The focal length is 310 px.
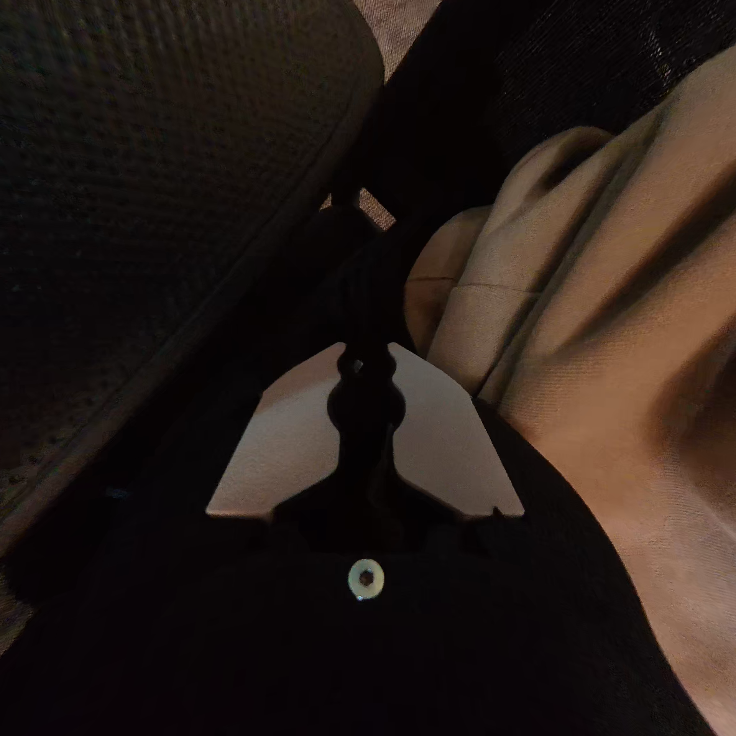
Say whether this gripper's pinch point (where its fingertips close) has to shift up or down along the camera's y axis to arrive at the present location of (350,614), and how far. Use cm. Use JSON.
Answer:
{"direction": "down", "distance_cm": 4.5}

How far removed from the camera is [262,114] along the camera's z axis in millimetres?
81

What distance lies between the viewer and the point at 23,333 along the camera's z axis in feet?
0.204

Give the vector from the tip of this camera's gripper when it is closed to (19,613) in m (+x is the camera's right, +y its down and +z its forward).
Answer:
(-0.466, 0.338, 0.270)

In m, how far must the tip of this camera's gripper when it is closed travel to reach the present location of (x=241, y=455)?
0.081

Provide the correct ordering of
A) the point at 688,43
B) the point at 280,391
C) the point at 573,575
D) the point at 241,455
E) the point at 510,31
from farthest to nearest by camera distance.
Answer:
1. the point at 510,31
2. the point at 688,43
3. the point at 280,391
4. the point at 241,455
5. the point at 573,575

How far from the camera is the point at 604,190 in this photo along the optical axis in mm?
96

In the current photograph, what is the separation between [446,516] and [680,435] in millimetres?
63

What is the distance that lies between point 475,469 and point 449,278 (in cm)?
10.6

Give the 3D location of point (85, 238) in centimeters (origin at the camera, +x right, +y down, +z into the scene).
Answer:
(-6.0, -2.8, 6.6)

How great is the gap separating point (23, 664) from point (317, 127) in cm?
21.6

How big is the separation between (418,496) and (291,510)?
0.090 ft

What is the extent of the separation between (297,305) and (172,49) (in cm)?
12.3

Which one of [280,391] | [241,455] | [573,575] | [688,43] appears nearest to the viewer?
[573,575]

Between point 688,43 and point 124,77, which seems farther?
point 688,43

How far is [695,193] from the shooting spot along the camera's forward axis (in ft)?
0.247

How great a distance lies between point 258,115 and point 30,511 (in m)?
0.104

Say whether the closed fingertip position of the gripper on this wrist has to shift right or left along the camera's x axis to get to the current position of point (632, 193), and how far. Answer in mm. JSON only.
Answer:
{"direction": "right", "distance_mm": 71}

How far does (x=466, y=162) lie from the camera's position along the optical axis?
0.199 metres

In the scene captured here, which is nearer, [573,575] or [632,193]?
[573,575]

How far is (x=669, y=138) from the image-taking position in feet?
0.259

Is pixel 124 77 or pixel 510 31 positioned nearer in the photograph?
pixel 124 77

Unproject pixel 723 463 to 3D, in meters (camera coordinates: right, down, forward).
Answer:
(0.083, 0.022, 0.072)

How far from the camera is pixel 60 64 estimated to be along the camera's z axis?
61 mm

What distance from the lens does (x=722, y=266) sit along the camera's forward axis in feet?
0.226

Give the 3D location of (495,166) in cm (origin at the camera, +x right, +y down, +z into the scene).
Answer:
(7.9, -12.4, 19.1)

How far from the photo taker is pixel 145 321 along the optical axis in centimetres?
7.1
